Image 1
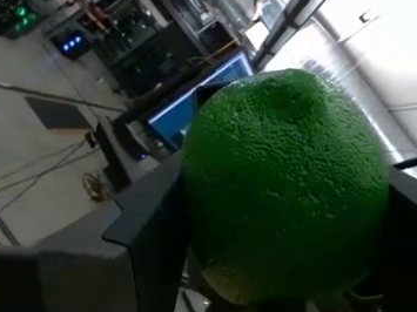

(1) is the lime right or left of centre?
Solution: right
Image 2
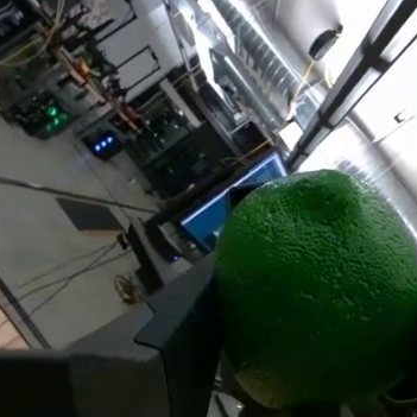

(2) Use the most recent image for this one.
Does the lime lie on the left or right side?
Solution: right
